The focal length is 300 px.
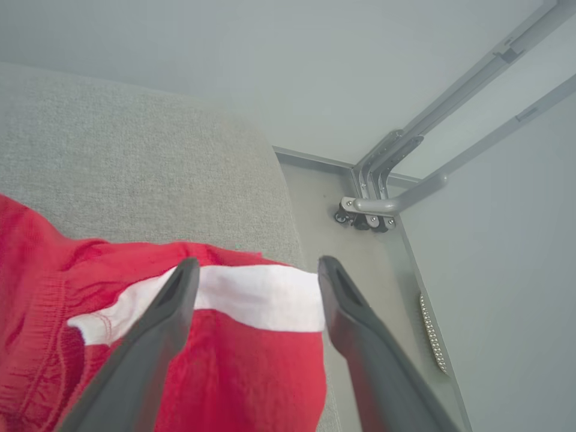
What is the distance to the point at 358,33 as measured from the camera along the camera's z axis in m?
0.515

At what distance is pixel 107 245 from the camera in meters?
0.209

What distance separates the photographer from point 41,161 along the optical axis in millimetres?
236

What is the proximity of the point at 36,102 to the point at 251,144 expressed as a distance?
0.228m

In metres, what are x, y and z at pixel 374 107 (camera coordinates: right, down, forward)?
(0.172, -0.219, 0.641)

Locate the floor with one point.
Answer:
(326,197)

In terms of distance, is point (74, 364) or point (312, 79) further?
point (312, 79)

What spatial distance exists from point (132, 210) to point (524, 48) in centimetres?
69.7

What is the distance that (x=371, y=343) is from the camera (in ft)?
0.237

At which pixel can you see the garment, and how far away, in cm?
[20, 287], 17.1 cm

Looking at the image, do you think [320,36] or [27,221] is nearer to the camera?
[27,221]

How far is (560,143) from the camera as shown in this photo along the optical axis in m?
0.612

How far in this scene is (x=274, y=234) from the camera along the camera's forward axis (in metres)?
0.323

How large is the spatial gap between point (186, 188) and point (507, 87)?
0.667 metres

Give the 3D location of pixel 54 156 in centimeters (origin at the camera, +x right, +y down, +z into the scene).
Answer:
(-20.9, -5.5, 24.6)

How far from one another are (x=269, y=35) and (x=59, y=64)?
14.30 inches

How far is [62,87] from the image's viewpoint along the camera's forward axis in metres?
0.288

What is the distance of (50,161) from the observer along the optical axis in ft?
0.790
